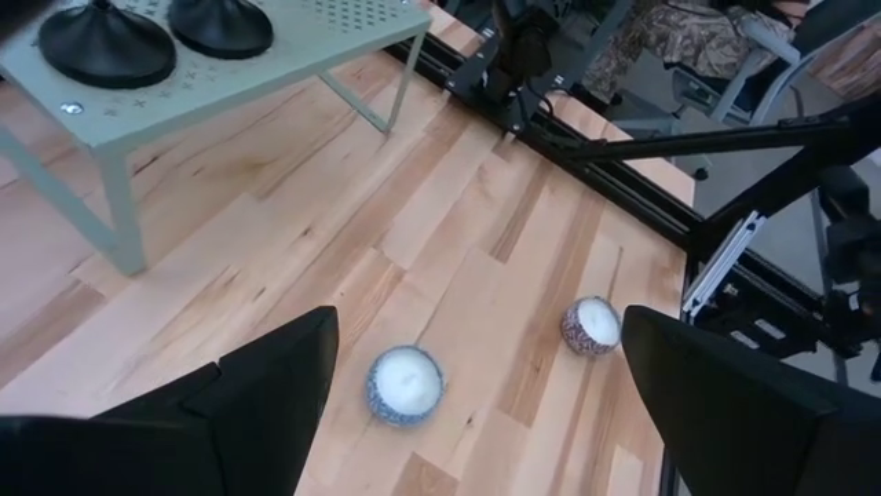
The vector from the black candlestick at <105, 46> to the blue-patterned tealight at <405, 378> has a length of 0.305 m.
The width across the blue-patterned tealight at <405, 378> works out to 0.065 m.
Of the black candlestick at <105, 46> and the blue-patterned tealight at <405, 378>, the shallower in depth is the black candlestick.
